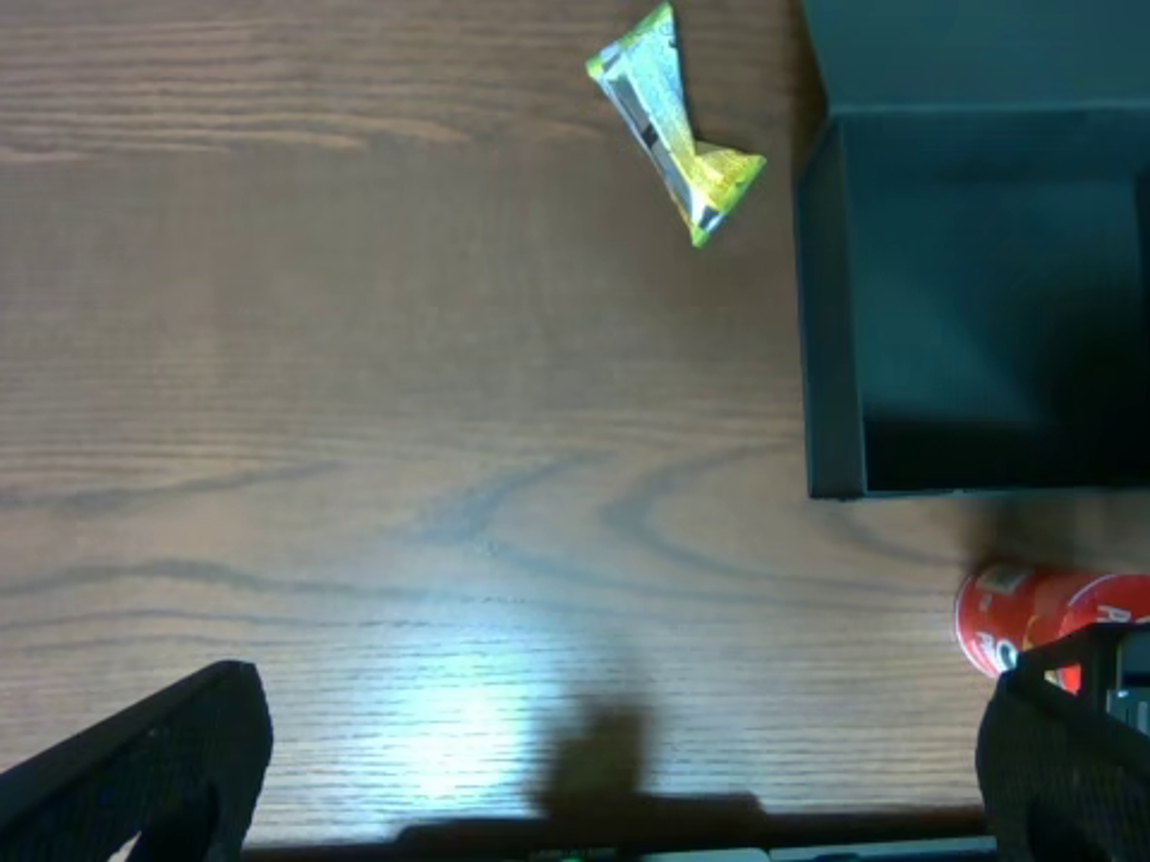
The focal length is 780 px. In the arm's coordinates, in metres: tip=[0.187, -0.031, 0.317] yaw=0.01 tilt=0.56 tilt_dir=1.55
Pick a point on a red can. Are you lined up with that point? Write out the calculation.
Red can: pixel (1026, 602)
Going straight down, the gripper lands at: (604, 558)
Gap right in the image ≈ 0.193 m
Gap up in the image ≈ -0.016 m
Image right, in the arm's axes = (cos(yaw), sin(yaw)) = (cos(0.01), sin(0.01)) = (1.000, 0.010)
Image up, in the arm's axes = (-sin(yaw), cos(yaw)) = (-0.010, 1.000)
Move = gap right · image right + gap up · image up = 0.193 · (1.000, 0.010) + (-0.016) · (-0.010, 1.000) = (0.193, -0.014) m
New position = tip + move = (0.187, -0.031) + (0.193, -0.014) = (0.380, -0.045) m
Length of the move = √(0.193² + (-0.014)²) = 0.194 m
Lined up (within 0.02 m)? 0.194 ≥ 0.02, so no
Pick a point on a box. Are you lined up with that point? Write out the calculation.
Box: pixel (1031, 298)
Going straight down, the gripper lands at: (604, 558)
Gap right in the image ≈ 0.238 m
Gap up in the image ≈ 0.145 m
Image right, in the arm's axes = (cos(yaw), sin(yaw)) = (cos(0.01), sin(0.01)) = (1.000, 0.010)
Image up, in the arm's axes = (-sin(yaw), cos(yaw)) = (-0.010, 1.000)
Move = gap right · image right + gap up · image up = 0.238 · (1.000, 0.010) + 0.145 · (-0.010, 1.000) = (0.237, 0.147) m
New position = tip + move = (0.187, -0.031) + (0.237, 0.147) = (0.424, 0.116) m
Length of the move = √(0.237² + 0.147²) = 0.279 m
Lined up (within 0.02 m)? 0.279 ≥ 0.02, so no
